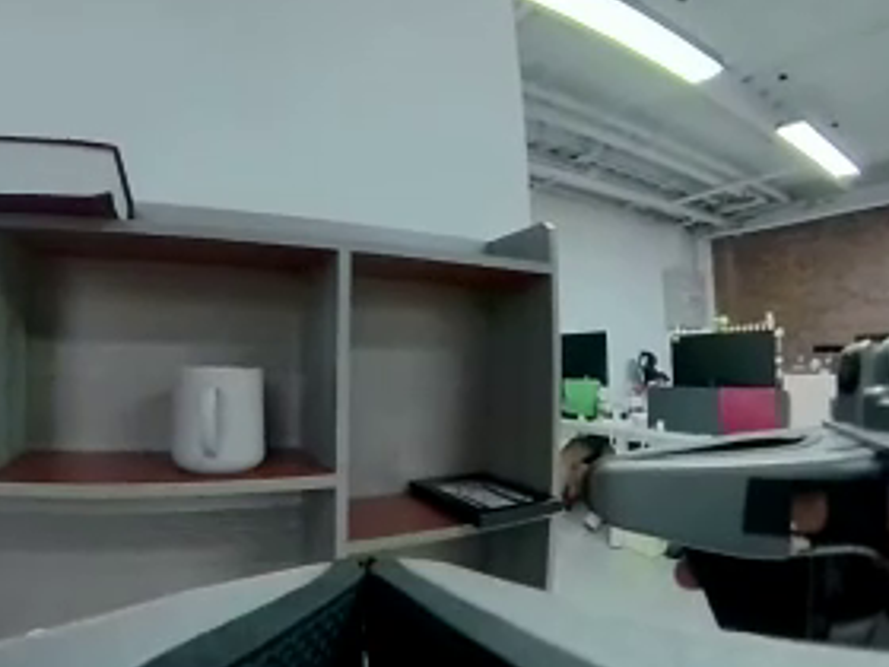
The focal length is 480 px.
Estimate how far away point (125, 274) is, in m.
0.47
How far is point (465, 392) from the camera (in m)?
0.62
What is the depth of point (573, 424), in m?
2.96
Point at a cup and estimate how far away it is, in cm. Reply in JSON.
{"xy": [214, 417], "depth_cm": 38.8}
